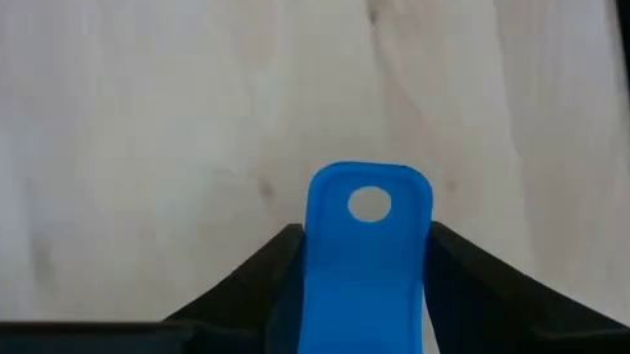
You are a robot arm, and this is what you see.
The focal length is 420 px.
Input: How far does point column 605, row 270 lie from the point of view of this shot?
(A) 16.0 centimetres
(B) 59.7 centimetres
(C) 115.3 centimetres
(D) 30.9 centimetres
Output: A
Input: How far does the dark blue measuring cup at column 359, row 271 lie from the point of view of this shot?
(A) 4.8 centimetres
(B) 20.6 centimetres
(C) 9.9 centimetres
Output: C
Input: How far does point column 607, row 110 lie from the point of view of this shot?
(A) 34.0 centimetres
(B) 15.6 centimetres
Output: B
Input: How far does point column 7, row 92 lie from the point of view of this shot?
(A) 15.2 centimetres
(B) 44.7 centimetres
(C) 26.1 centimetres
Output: A
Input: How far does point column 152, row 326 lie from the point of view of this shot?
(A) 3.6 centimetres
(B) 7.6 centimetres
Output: A
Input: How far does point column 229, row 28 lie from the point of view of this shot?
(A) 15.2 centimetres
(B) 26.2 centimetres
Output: A
